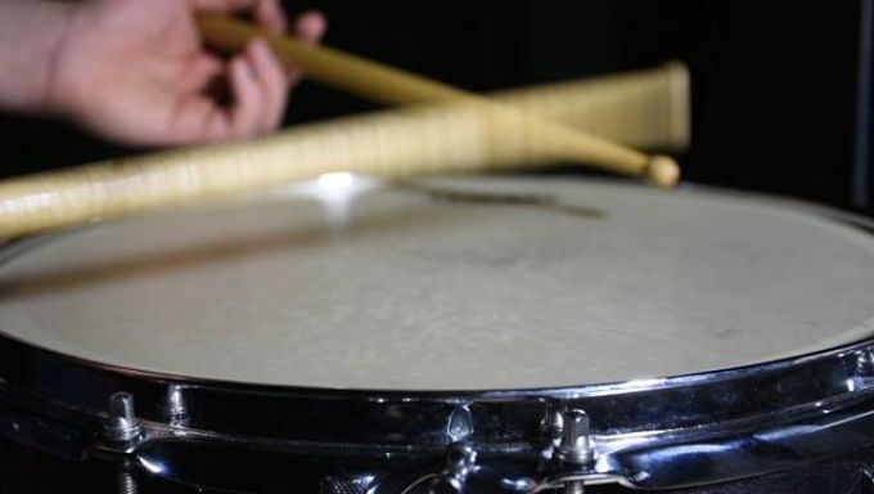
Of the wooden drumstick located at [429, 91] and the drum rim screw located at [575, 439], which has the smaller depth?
The drum rim screw sits closer.
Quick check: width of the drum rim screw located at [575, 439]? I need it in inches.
Close to 0.5 inches.
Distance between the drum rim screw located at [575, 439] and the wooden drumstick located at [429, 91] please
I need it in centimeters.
Best guess: 29.9 centimeters.
